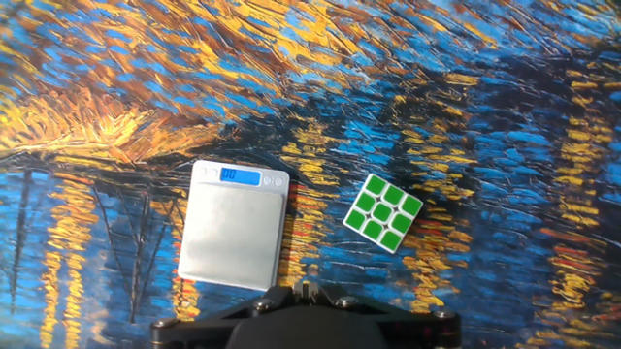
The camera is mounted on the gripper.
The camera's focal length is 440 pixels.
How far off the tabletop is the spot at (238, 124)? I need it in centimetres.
Its height is 0.0 cm.
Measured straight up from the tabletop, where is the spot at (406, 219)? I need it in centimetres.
Its height is 5.2 cm.
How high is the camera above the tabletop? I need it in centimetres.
The camera is at 46.3 cm.
